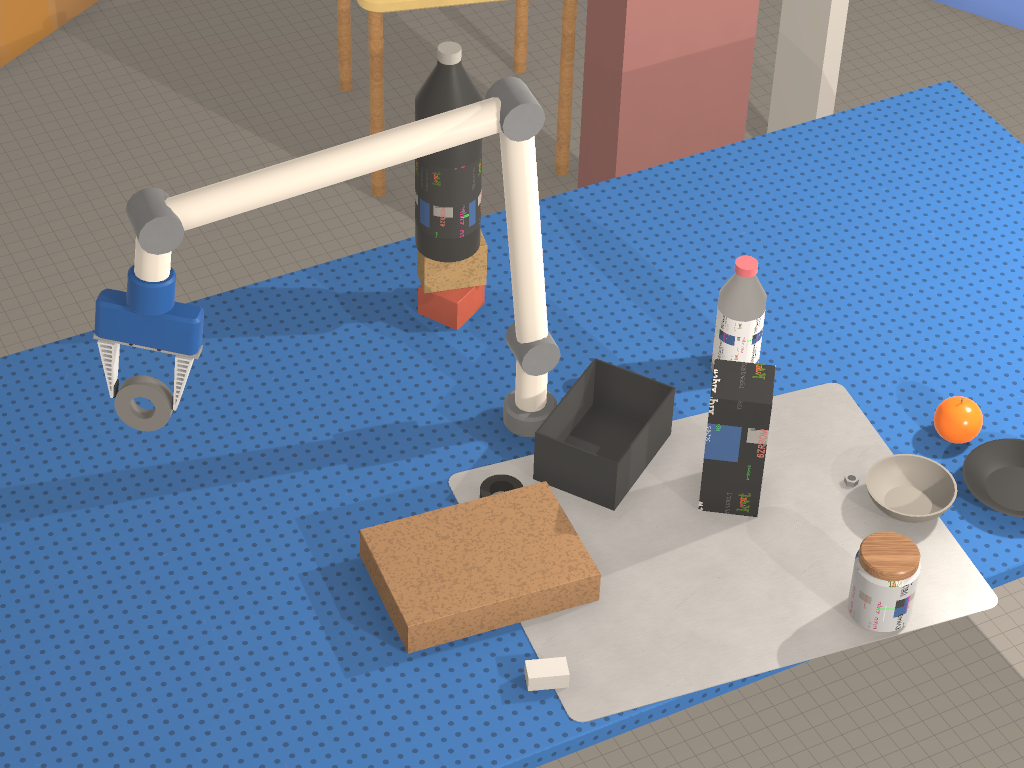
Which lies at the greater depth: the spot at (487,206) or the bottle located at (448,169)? Between the spot at (487,206) and the bottle located at (448,169), the object deeper in the scene is the spot at (487,206).
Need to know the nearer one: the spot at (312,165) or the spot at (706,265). Measured from the camera, the closer of the spot at (312,165) and the spot at (706,265) is the spot at (312,165).
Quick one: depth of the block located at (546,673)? The camera is separated from the block located at (546,673) by 2.71 m.
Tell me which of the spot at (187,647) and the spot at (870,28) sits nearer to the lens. Between the spot at (187,647) and the spot at (870,28), the one more in the foreground is the spot at (187,647).
